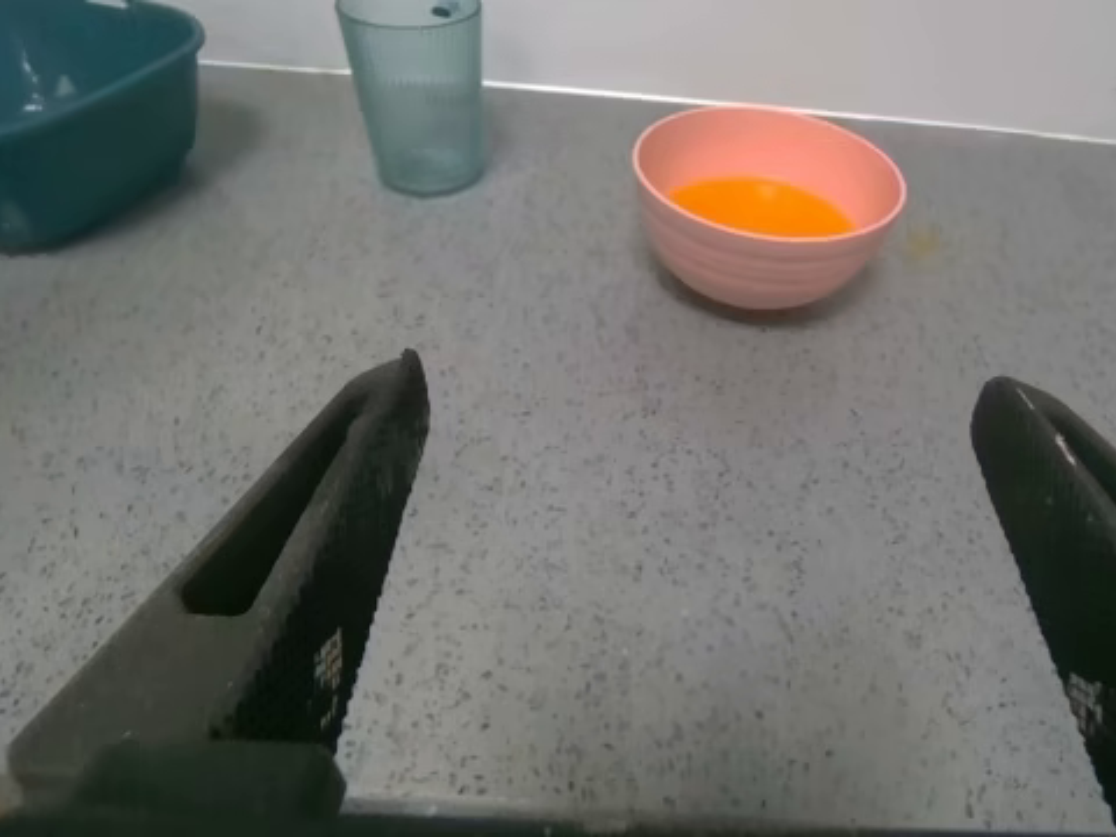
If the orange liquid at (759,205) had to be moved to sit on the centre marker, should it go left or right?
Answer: left
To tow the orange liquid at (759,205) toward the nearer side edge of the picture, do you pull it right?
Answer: yes
